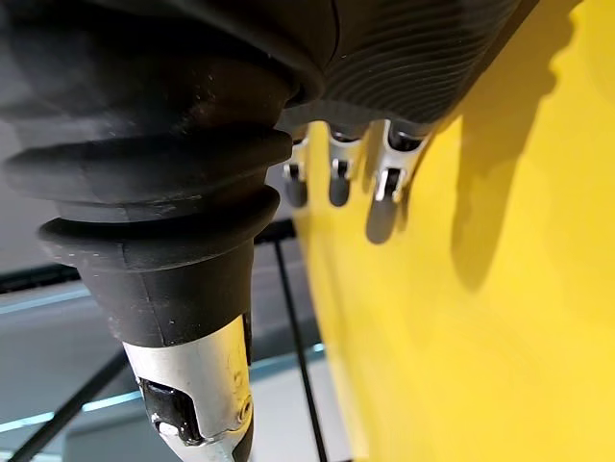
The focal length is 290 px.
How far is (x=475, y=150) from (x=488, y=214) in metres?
0.024

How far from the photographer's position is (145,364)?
0.073m

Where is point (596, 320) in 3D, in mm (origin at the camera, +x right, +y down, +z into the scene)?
(81, 22, 78)

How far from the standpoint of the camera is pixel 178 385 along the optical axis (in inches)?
2.95

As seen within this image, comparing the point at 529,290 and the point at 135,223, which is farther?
the point at 529,290

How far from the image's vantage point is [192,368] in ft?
0.244

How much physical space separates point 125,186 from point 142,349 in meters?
0.042

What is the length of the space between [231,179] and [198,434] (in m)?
0.072

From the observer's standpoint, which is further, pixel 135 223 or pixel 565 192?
pixel 565 192

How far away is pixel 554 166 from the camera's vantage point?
80 mm

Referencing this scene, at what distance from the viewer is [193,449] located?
0.274 feet

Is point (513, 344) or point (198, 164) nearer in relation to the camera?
point (198, 164)

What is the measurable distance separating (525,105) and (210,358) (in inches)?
4.48

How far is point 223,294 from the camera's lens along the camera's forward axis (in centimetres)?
7.1

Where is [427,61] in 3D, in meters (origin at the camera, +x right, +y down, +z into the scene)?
(0.034, -0.048, 0.077)

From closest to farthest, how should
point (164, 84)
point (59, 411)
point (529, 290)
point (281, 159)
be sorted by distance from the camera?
point (164, 84) < point (281, 159) < point (529, 290) < point (59, 411)

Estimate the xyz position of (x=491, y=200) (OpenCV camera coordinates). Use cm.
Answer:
(6.9, -1.5, 10.5)

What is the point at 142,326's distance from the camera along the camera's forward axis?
6.7cm

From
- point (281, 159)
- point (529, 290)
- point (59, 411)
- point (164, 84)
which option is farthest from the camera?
point (59, 411)

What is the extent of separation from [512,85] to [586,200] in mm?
40

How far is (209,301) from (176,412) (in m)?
0.034

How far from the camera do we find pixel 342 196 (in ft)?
0.650

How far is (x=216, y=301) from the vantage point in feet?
0.231
